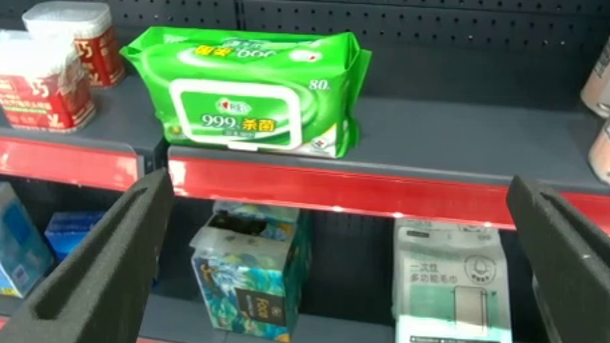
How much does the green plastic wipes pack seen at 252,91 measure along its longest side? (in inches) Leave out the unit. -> 7.1
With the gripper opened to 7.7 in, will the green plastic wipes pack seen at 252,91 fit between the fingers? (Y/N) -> Y
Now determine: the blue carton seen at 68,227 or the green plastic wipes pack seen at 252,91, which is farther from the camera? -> blue carton
